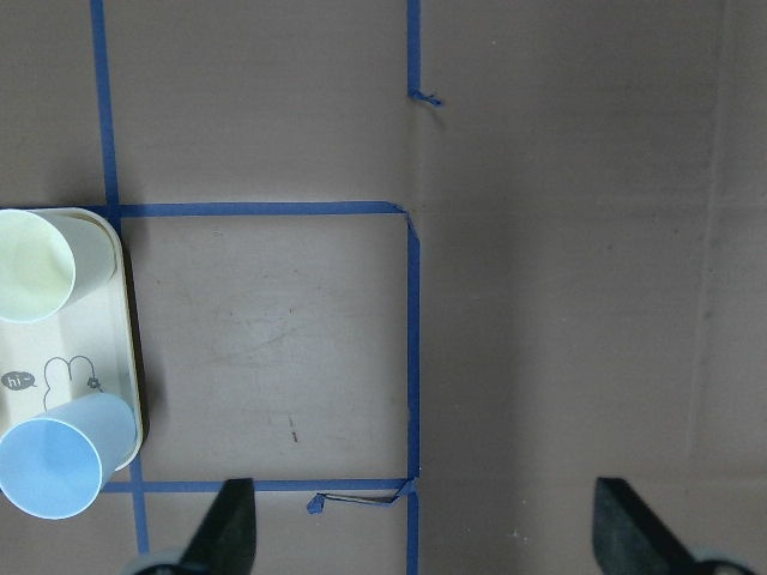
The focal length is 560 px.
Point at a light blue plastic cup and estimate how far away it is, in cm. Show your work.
Position in the image: (62, 454)
Endpoints: (50, 411), (89, 505)
Size in the image = √((89 - 50)² + (505 - 411)²) = 102 px
Physical size ≈ 7.4 cm
Depth = focal length × physical size / size in the image = 560 × 7.4 / 102 = 40.6 cm
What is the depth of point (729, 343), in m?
0.466
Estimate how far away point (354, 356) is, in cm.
46.7
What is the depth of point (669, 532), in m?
0.116
